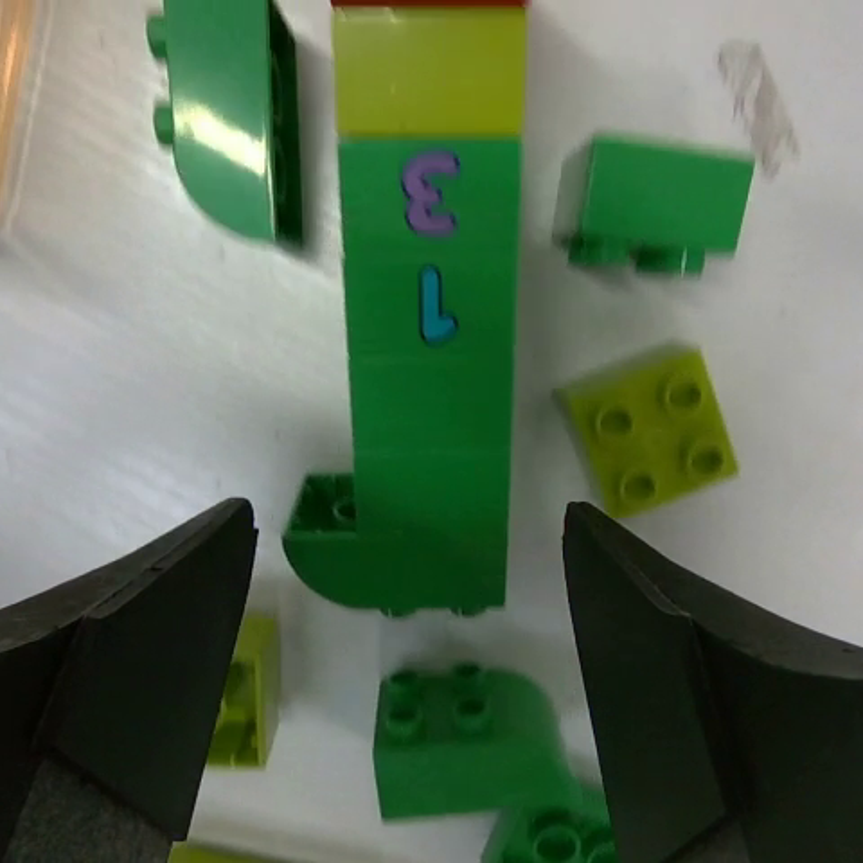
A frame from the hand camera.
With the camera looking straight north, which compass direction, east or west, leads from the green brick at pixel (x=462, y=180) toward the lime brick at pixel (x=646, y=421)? East
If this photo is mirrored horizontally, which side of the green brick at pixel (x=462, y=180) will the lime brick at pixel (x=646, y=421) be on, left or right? Left
